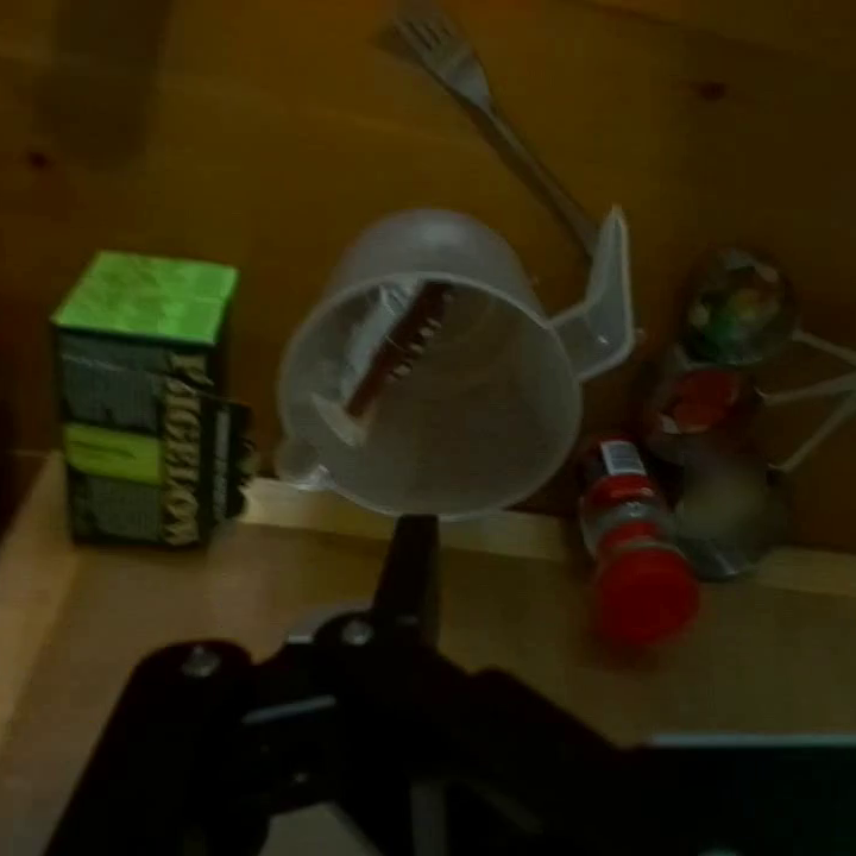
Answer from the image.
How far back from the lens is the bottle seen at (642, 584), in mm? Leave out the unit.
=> 446
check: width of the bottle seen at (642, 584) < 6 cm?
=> yes
